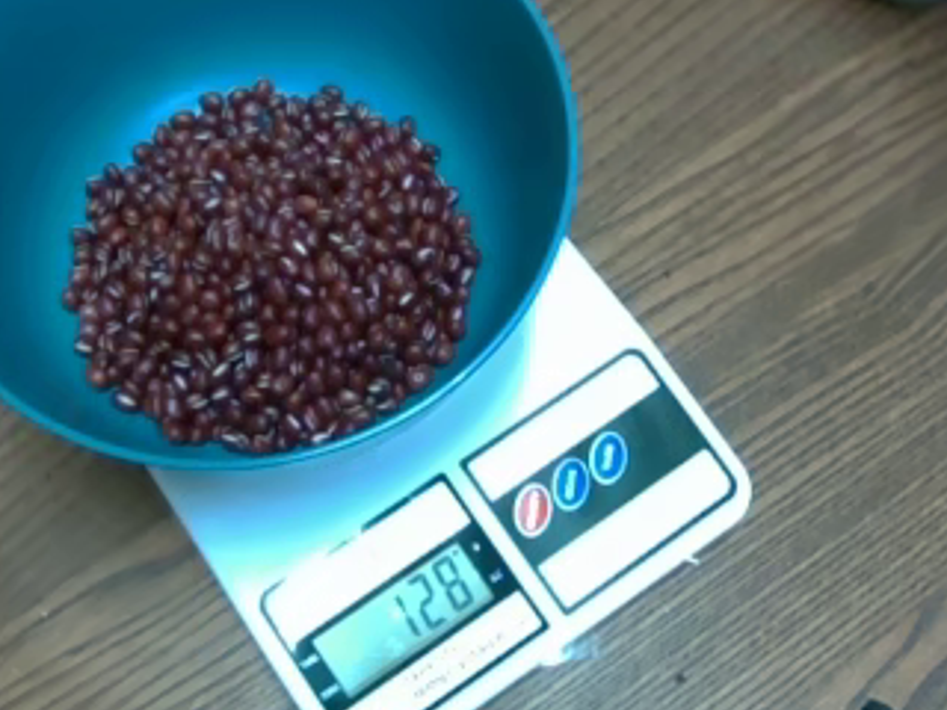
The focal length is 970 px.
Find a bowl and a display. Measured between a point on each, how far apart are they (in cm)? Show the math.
Bowl: pixel (176, 1), depth ≈ 28.7 cm
Display: pixel (436, 596), depth ≈ 28.8 cm
Gap in the image plane ≈ 19.5 cm
Depth gap = 28.8 - 28.7 = 0.1 cm
Distance = √(gap in the image plane² + depth gap²) = √(19.5² + 0.1²) = 19.5 cm
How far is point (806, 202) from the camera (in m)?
0.341
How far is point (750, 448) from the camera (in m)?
0.316
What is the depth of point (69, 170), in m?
0.295
